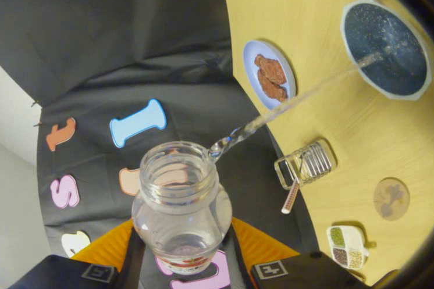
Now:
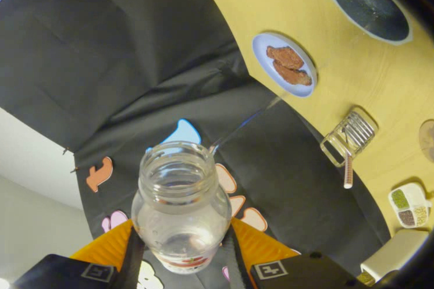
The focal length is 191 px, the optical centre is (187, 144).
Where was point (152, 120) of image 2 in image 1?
[126, 92]
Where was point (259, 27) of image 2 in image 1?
[258, 33]
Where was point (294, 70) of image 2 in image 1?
[275, 84]
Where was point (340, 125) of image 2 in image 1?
[300, 151]
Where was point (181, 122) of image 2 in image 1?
[153, 102]
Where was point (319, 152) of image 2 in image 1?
[272, 169]
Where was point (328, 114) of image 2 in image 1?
[294, 137]
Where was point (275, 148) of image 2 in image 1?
[232, 151]
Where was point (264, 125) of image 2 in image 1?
[229, 127]
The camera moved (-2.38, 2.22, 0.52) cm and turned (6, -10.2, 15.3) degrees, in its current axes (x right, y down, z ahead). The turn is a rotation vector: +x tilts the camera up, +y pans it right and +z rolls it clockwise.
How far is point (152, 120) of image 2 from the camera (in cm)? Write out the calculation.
Same point in image 1: (126, 92)
Lens distortion: too large to triangulate
Depth by eye ≈ 98.9 cm
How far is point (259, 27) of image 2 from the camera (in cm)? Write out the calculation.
Same point in image 1: (258, 33)
Lens distortion: too large to triangulate
Depth by eye ≈ 34.2 cm
